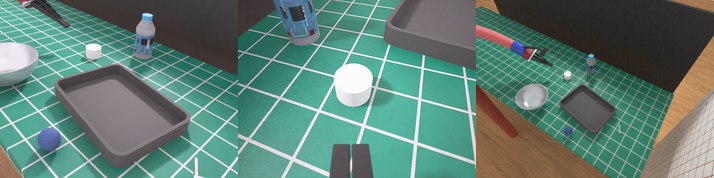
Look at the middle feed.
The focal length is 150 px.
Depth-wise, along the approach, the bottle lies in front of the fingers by one hundred seventy-four millimetres.
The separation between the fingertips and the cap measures ninety-one millimetres.
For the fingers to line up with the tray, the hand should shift two hundred one millimetres to the right.
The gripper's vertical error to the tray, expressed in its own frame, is fifty-six millimetres up.
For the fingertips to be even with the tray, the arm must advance two hundred fifty-three millimetres.
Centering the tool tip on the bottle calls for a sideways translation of seventy-seven millimetres to the left.
